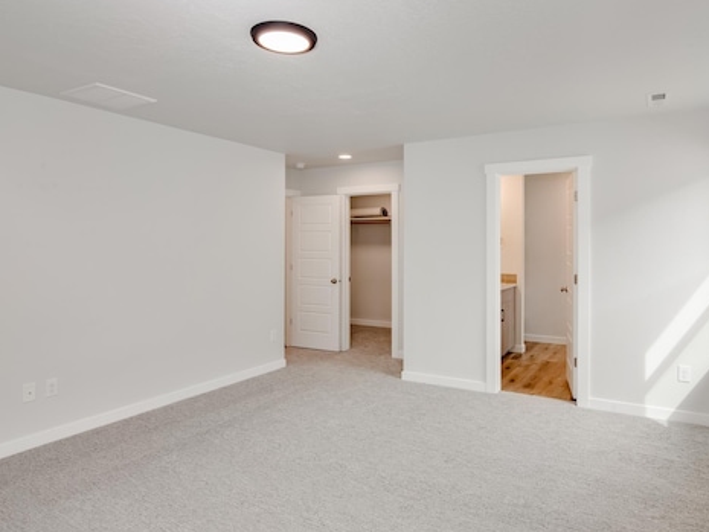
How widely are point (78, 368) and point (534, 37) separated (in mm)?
3866

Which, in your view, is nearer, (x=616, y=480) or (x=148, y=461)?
(x=616, y=480)

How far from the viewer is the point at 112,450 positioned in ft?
11.1

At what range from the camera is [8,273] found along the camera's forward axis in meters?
3.41

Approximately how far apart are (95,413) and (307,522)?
2.29 m

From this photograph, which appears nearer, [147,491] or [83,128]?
[147,491]

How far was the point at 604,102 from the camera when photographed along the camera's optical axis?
129 inches

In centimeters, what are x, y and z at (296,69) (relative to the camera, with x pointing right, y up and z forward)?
(-34, 118, 283)

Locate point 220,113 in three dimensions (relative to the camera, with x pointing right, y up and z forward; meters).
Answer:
(-1.06, 1.23, 3.86)

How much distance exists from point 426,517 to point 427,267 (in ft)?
8.77

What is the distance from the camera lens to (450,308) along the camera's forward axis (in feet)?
15.1

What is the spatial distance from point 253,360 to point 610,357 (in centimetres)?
356

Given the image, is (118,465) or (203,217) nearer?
(118,465)

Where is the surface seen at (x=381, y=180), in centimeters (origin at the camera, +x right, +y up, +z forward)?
(37, 110, 597)

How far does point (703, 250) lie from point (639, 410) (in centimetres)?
139

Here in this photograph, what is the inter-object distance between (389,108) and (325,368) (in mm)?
3081

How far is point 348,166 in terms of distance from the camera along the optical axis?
20.5 feet

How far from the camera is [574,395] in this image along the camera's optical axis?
402cm

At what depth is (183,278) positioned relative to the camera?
4537mm

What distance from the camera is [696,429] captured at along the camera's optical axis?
3.33m

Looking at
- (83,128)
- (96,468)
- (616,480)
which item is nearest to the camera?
(616,480)

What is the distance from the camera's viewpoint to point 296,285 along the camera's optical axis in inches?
260

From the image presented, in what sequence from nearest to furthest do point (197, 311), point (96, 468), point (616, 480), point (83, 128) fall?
1. point (616, 480)
2. point (96, 468)
3. point (83, 128)
4. point (197, 311)
